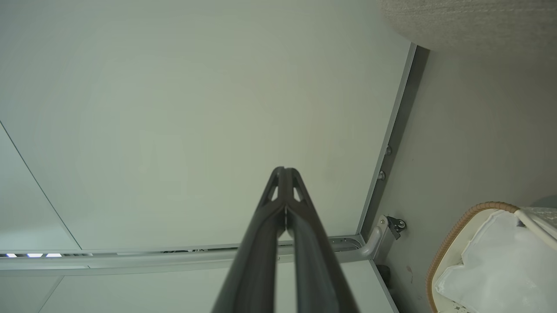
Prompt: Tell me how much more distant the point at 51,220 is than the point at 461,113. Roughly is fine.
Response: 21 cm

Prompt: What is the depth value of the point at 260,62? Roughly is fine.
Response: 57 cm

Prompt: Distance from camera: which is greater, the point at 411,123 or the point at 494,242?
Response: the point at 411,123

